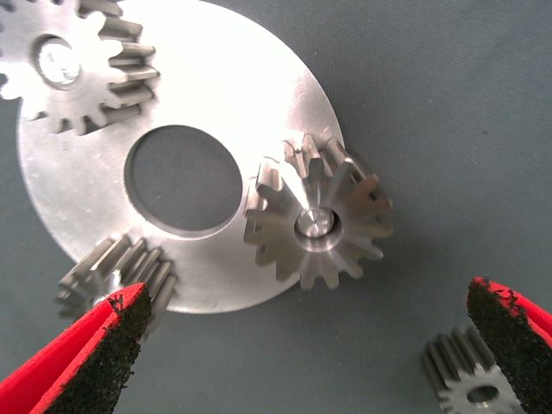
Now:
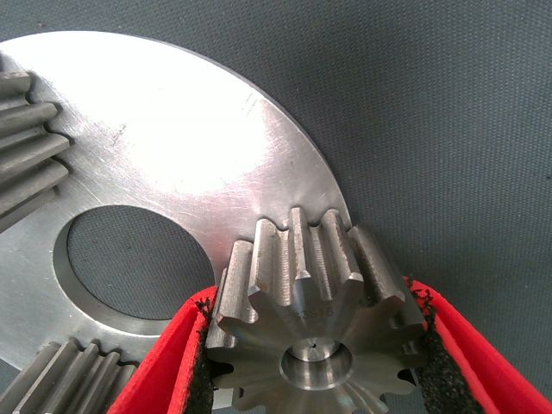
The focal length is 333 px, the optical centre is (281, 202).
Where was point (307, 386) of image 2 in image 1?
[309, 249]
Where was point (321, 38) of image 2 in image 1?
[334, 19]
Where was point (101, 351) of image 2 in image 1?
[146, 248]
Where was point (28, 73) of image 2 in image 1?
[139, 25]
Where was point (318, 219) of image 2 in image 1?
[323, 146]
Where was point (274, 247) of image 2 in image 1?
[290, 159]
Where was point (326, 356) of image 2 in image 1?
[323, 232]
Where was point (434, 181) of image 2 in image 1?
[405, 128]
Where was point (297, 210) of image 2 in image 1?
[309, 136]
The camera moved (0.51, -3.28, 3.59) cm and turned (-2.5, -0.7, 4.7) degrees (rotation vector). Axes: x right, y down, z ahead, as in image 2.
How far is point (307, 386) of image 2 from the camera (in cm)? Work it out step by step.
Match in image 1: (309, 249)
Lens distortion: small
With the camera's turn undone = (309, 249) rotated by (2.5, 0.7, -4.7) degrees = (316, 232)
Shift in y = 232 − 386 = -154 px
Pixels from centre = 232 − 202 = 30 px
Depth = (focal length × move down − pixels from centre × move ahead) / shift = (333 × (-3.28) − 30 × 3.59) / (-154) = (-1092.24 − 107.7) / (-154) = -1199.94 / (-154) = 7.8 cm
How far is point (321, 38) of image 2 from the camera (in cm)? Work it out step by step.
Match in image 1: (334, 19)
Lens distortion: small
With the camera's turn undone = (334, 19) rotated by (2.5, 0.7, -4.7) degrees = (323, -5)
Shift in y = -5 − 38 = -43 px
Pixels from centre = -5 − 202 = -207 px
Depth = (focal length × move down − pixels from centre × move ahead) / shift = (333 × (-3.28) − (-207) × 3.59) / (-43) = (-1092.24 − (-743.13)) / (-43) = -349.11 / (-43) = 8.1 cm
